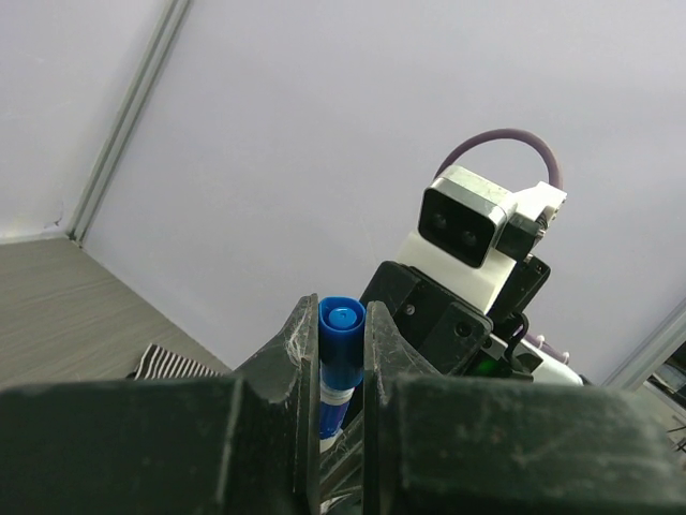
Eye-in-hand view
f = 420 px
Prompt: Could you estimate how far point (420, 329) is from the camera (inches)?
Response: 8.6

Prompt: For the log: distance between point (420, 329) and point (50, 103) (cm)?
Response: 76.4

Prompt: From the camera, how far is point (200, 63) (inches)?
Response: 31.1

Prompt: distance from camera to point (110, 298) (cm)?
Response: 77.4

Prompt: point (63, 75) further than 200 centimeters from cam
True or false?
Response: false

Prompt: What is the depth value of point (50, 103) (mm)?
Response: 688

